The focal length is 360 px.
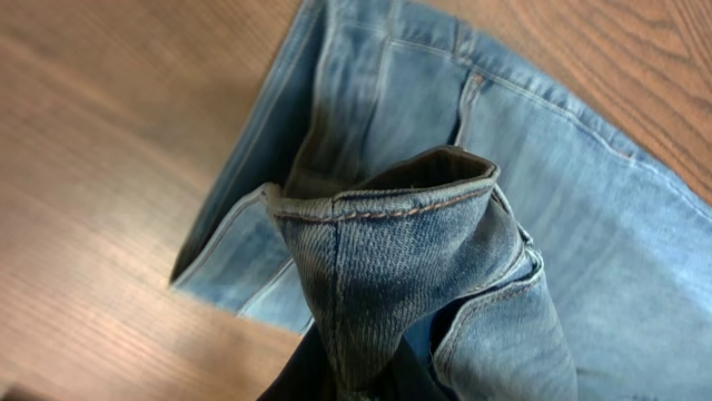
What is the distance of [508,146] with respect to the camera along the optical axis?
0.829 ft

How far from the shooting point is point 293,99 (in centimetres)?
21.6

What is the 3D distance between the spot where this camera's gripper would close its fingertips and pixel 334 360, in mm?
21

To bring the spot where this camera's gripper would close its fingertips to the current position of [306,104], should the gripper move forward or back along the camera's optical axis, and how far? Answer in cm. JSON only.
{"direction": "forward", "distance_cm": 12.2}

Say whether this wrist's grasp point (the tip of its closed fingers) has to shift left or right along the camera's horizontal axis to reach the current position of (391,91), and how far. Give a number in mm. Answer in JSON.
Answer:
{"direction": "right", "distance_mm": 22}

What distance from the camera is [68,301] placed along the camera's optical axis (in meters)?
0.226

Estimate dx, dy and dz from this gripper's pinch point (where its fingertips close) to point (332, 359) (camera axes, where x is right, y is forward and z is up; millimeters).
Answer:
(-4, -20, 1)

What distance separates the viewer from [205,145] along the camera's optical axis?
0.214m

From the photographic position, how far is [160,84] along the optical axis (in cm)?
19.9

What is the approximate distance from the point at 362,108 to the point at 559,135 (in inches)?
5.73

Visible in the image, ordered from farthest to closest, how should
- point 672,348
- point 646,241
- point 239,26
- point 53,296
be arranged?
point 672,348, point 646,241, point 53,296, point 239,26

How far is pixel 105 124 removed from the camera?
0.655ft

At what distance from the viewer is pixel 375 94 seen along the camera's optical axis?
0.224m

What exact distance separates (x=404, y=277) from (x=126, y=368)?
0.830 ft

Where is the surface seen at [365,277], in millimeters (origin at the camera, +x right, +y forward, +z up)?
(2, 83, -17)

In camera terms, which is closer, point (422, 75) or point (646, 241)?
point (422, 75)

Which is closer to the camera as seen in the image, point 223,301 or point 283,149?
point 283,149

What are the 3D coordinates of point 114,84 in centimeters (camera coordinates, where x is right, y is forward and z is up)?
(-13.3, 19.5, 6.4)

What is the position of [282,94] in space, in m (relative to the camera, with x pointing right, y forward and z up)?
(-0.045, 0.213, 0.063)

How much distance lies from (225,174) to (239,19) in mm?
88

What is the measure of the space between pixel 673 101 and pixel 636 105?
32 millimetres

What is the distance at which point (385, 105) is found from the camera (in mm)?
227

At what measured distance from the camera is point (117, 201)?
0.700 feet

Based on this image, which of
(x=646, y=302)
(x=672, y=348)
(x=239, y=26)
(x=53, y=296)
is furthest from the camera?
(x=672, y=348)

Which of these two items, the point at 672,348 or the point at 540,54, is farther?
the point at 672,348

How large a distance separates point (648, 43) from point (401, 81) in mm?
181

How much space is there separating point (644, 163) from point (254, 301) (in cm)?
31.4
